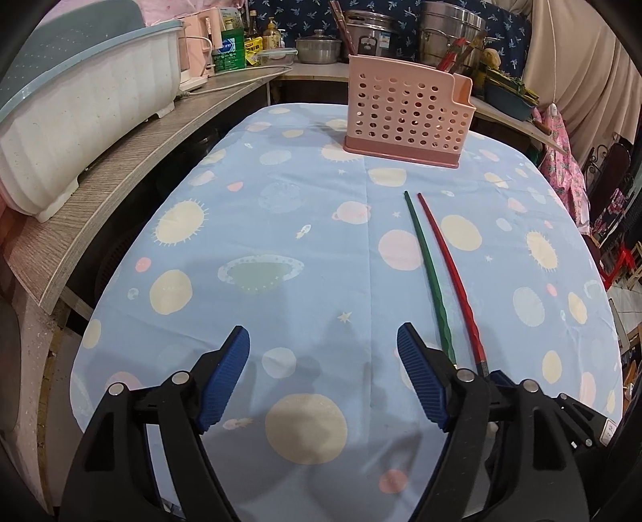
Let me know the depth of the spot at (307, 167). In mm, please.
Seen from the camera, the spot at (307, 167) lies at a depth of 306 mm.
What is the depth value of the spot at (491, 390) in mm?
As far as I can tell, the spot at (491, 390) is 64 mm from the camera.
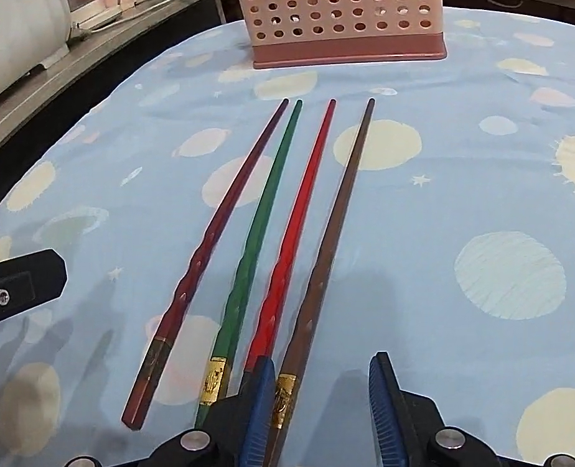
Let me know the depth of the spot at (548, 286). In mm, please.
Seen from the camera, the spot at (548, 286) lies at a depth of 130 mm.
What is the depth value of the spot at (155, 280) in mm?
As far as I can tell, the spot at (155, 280) is 184 mm from the camera.
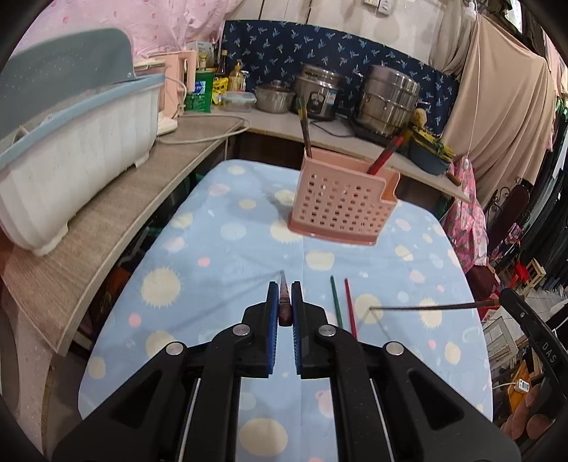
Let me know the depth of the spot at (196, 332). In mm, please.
Seen from the camera, the spot at (196, 332) lies at a depth of 239 mm.
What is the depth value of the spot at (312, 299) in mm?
As far as I can tell, the spot at (312, 299) is 310 mm from the camera.
